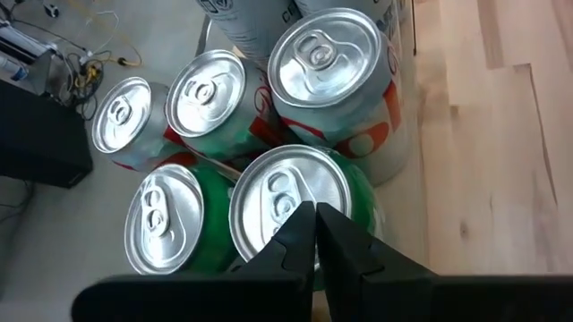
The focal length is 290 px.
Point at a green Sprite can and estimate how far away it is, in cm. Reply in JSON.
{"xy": [299, 173], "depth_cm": 12.0}
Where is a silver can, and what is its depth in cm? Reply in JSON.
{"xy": [333, 63], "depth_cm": 12.8}
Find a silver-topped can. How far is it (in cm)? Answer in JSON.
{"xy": [134, 137], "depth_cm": 17.4}
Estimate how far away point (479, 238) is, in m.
0.30
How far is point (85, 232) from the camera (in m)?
1.85
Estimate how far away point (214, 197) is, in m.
0.14
